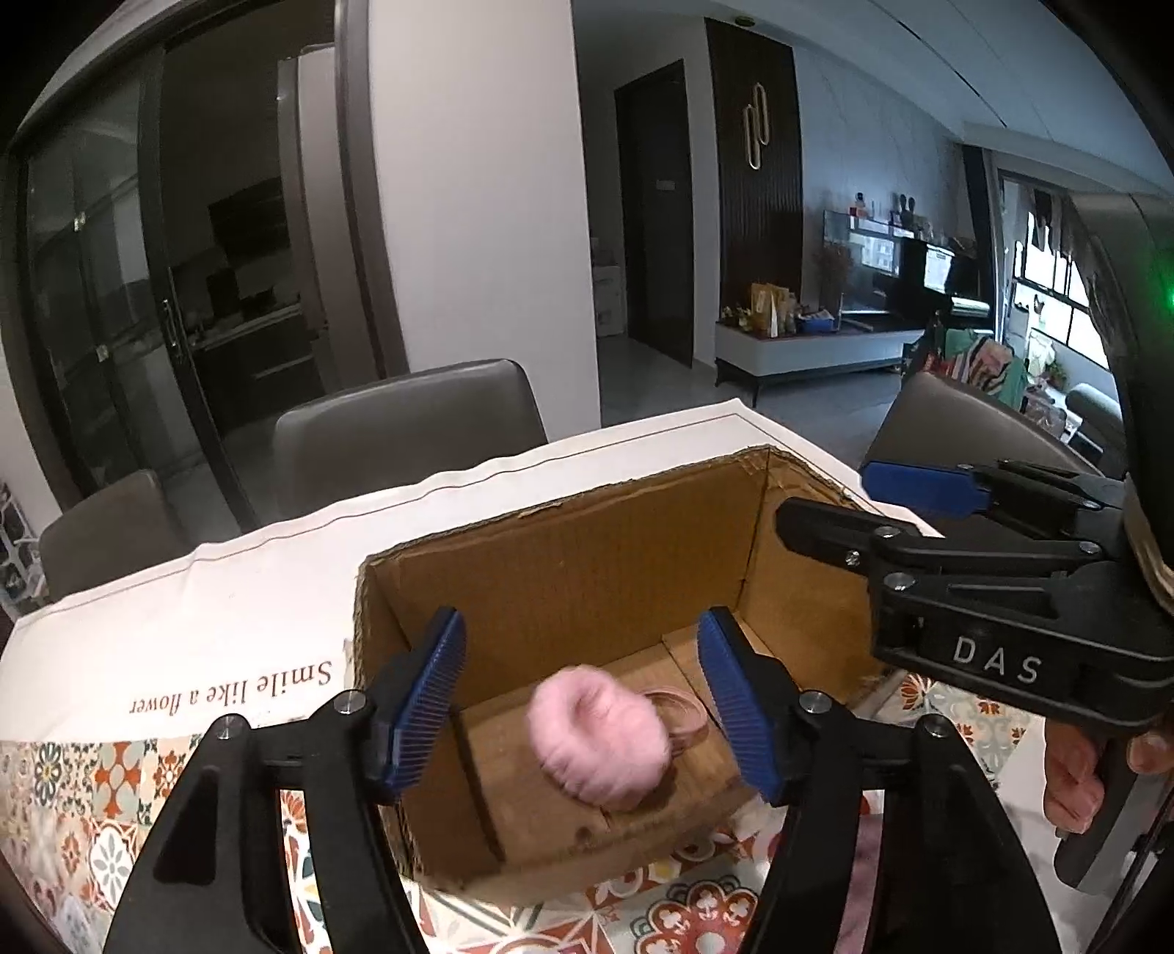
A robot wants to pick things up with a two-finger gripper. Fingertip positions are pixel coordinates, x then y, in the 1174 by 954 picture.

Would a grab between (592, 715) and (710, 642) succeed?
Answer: No

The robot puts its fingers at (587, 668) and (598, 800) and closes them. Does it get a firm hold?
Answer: No

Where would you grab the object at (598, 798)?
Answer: [[526, 780], [661, 700]]

